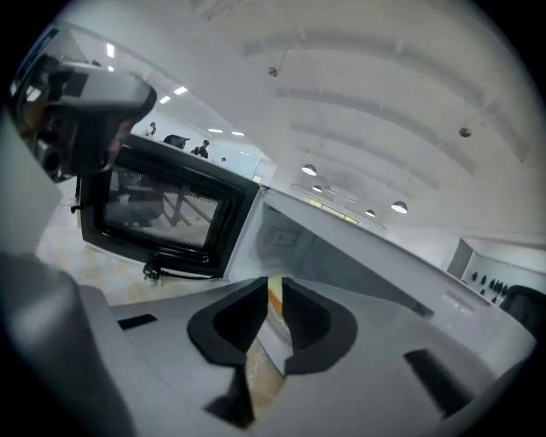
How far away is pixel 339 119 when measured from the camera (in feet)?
8.976

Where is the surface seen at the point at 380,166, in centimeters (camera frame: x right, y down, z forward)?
(355.2, -161.2, 343.1)

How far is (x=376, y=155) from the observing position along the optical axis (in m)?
3.140

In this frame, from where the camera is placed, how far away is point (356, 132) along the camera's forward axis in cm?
284.6

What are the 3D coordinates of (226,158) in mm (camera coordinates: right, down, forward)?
(-2541, -3000, 6245)

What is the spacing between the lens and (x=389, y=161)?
9.844 feet

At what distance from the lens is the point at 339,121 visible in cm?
278.0

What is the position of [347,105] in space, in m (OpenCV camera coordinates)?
(1.681, -2.526, 2.184)

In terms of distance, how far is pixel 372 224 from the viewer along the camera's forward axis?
19.378 feet

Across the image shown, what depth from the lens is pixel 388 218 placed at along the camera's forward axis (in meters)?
5.164

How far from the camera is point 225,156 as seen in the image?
6.260 meters

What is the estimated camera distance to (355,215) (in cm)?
622.3
